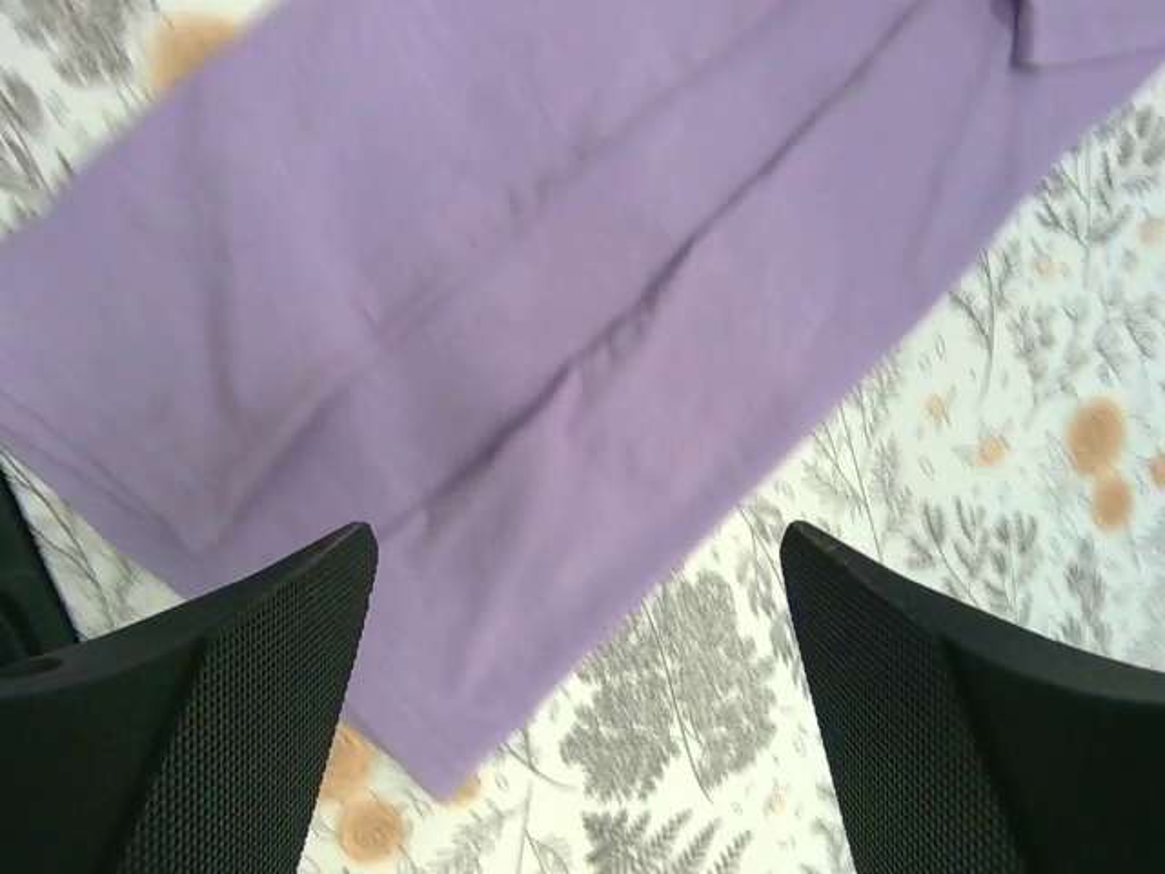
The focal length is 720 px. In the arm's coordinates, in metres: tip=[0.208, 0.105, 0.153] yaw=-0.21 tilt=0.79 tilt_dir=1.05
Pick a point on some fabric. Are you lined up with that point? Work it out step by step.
Fabric: pixel (419, 326)
Where the gripper would land if lowered vertically: (476, 446)
Gap right in the picture ≈ -0.021 m
Gap up in the picture ≈ 0.048 m
Picture right, in the arm's axes = (cos(yaw), sin(yaw)) = (cos(-0.21), sin(-0.21)) = (0.978, -0.208)
Picture up, in the arm's axes = (-sin(yaw), cos(yaw)) = (0.208, 0.978)
Move = gap right × picture right + gap up × picture up = -0.021 × (0.978, -0.208) + 0.048 × (0.208, 0.978) = (-0.011, 0.051) m
Goal = tip + move = (0.208, 0.105) + (-0.011, 0.051) = (0.197, 0.156) m
Distance to move = √((-0.011)² + 0.051²) = 0.052 m
Lined up (within 0.02 m)? 0.052 ≥ 0.02, so no
